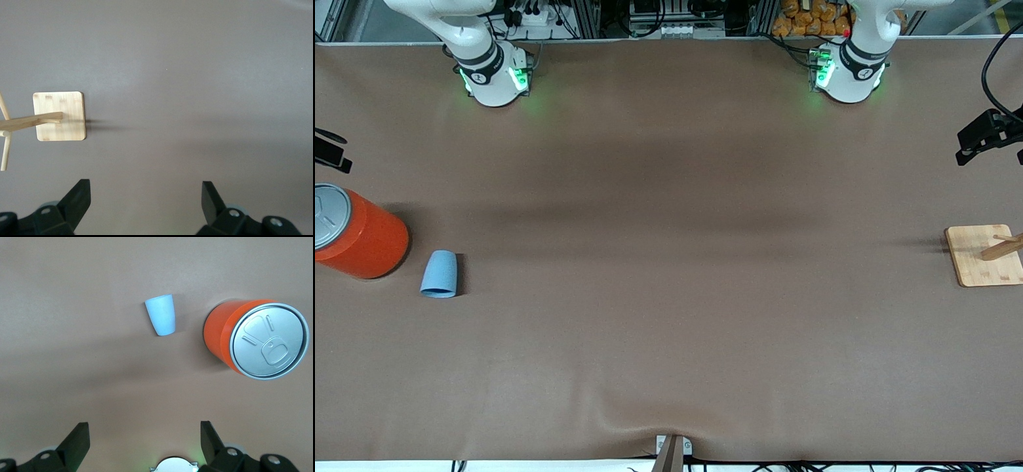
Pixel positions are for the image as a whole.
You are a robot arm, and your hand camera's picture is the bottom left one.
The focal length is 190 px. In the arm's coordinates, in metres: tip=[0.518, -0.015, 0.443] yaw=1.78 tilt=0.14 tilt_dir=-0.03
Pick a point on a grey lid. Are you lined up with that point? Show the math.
Grey lid: pixel (256, 338)
Going straight down, the gripper lands at: (157, 339)
Gap right in the image ≈ 0.212 m
Gap up in the image ≈ 0.031 m
Image right, in the arm's axes = (cos(yaw), sin(yaw)) = (cos(1.78), sin(1.78)) = (-0.208, 0.978)
Image up, in the arm's axes = (-sin(yaw), cos(yaw)) = (-0.978, -0.208)
Move = gap right * image right + gap up * image up = 0.212 * (-0.208, 0.978) + 0.031 * (-0.978, -0.208) = (-0.074, 0.201) m
New position = tip + move = (0.518, -0.015) + (-0.074, 0.201) = (0.444, 0.186) m
Distance to move = sqrt((-0.074)^2 + 0.201^2) = 0.214 m
Lined up (within 0.02 m)? 0.214 >= 0.02, so no
